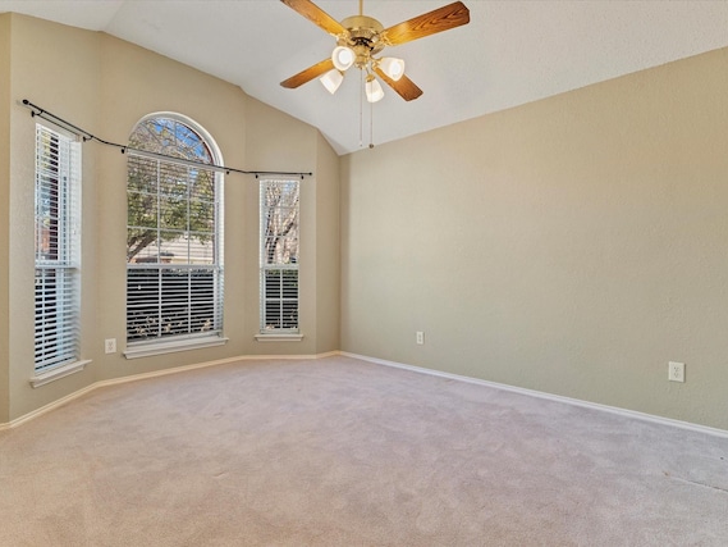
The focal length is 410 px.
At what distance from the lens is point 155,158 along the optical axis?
4115mm

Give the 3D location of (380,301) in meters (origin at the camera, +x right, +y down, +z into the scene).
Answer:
(0.19, 0.31, 4.57)

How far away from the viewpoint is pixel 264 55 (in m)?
3.92

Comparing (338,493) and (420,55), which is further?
(420,55)

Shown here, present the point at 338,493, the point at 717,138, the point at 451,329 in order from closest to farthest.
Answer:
1. the point at 338,493
2. the point at 717,138
3. the point at 451,329

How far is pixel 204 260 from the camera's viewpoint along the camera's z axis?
4499 millimetres

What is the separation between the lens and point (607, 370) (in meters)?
2.96

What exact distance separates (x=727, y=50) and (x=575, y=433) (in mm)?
2592

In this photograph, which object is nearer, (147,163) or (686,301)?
(686,301)

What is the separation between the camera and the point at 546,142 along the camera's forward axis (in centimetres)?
327

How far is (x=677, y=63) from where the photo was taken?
2.64 metres

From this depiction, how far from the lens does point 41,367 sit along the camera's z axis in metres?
3.17

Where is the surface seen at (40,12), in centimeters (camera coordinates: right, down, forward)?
(-230, -186, 303)

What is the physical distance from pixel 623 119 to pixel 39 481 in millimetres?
4148

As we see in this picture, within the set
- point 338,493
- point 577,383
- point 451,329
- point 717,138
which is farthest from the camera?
point 451,329

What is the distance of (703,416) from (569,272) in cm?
126

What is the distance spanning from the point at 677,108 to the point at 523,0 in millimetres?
1255

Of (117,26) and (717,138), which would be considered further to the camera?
(117,26)

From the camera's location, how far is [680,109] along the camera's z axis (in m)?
2.64

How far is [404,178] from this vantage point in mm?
4320

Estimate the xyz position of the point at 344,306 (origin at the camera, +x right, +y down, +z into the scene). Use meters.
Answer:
(-0.22, 0.40, 4.95)

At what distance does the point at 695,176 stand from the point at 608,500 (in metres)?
2.12

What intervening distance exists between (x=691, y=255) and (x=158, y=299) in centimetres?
453
